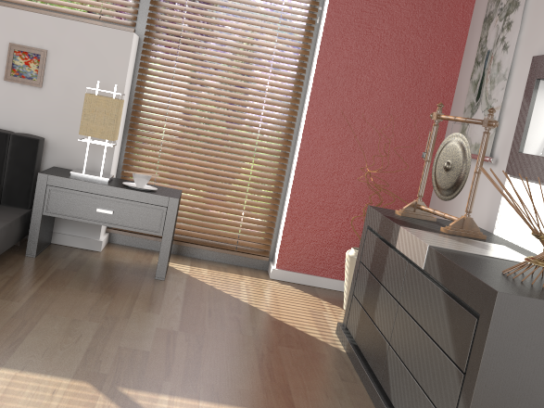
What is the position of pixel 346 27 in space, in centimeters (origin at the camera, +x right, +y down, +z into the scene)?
(41, -97, 457)

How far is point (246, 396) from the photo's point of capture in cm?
269

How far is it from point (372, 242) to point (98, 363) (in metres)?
1.29

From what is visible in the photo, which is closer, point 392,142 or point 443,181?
point 443,181

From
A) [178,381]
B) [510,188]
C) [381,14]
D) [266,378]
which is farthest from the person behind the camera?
[381,14]

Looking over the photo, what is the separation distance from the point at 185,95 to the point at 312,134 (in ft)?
2.57

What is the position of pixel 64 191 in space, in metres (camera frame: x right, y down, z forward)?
(-1.02, -0.06, 4.03)

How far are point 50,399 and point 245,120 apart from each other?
2.71m

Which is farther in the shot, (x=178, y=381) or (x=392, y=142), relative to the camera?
(x=392, y=142)

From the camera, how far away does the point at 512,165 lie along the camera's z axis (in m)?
3.54

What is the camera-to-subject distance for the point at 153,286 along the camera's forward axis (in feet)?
12.9

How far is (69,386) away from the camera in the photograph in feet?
8.10

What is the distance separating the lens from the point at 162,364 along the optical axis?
284 centimetres

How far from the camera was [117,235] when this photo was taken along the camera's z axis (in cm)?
483

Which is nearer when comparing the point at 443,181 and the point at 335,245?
the point at 443,181

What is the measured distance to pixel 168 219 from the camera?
4.09 metres

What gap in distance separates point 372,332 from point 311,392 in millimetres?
426

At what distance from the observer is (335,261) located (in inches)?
186

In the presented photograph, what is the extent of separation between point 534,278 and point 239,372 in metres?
1.10

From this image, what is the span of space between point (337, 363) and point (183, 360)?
68 centimetres

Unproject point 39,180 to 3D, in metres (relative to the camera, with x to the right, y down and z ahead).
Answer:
(-1.14, -0.12, 4.02)

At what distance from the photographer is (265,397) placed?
2.72 m

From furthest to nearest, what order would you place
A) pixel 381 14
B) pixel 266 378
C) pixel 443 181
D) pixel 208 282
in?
1. pixel 381 14
2. pixel 208 282
3. pixel 443 181
4. pixel 266 378
